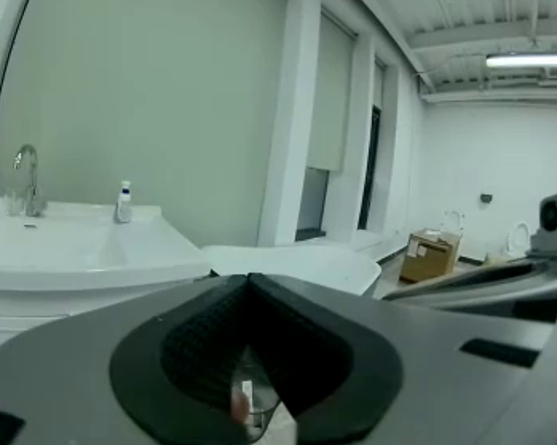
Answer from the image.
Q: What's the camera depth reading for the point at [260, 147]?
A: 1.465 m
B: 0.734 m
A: A
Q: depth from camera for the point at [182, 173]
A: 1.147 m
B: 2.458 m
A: A
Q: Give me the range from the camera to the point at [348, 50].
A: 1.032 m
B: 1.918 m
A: B
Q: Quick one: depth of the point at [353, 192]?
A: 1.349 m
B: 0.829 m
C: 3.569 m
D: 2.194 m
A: D
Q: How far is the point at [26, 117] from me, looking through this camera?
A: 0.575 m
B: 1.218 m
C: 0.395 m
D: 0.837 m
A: A
